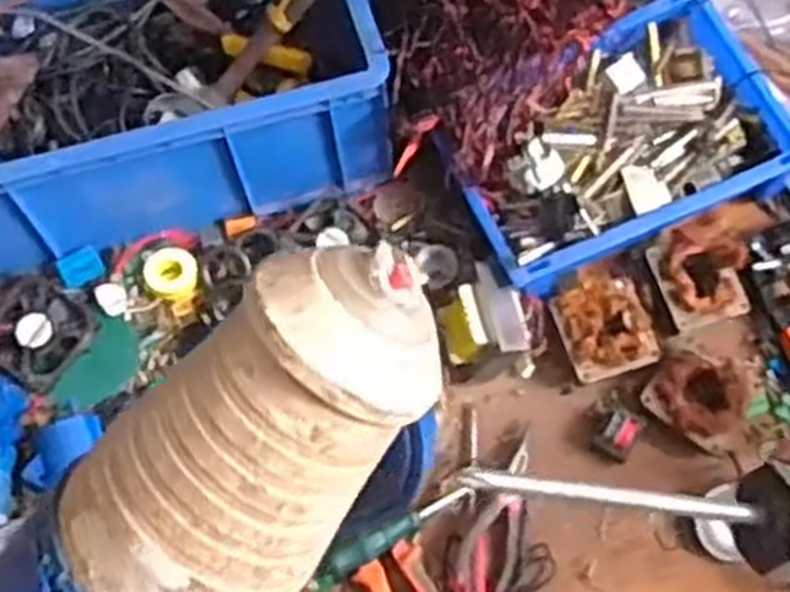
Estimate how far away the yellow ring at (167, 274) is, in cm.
95.5
